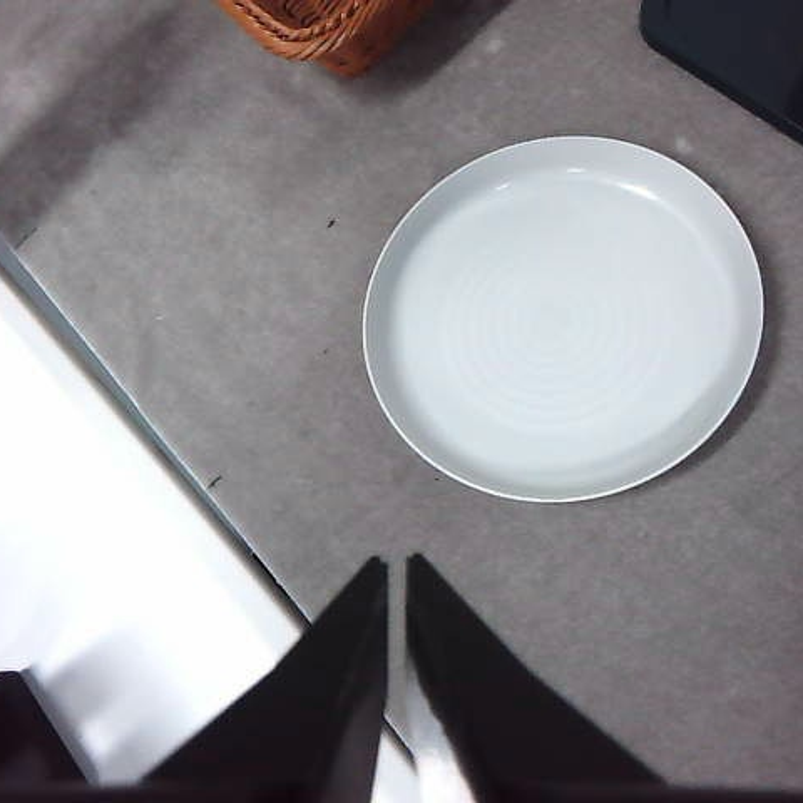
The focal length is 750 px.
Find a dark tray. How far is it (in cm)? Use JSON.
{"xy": [750, 49], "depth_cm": 38.2}
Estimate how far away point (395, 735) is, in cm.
34.3
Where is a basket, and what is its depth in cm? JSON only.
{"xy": [343, 34], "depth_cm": 39.1}
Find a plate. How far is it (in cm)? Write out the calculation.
Location: (564, 301)
Edges: (363, 319), (762, 319)
Size in pixels = 762 - 363 = 399 px
Actual size ~ 18.5 cm
Depth = focal length * actual size / size in pixels = 750 * 18.5 / 399 = 34.8 cm
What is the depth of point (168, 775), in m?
0.07
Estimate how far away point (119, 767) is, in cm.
37.2
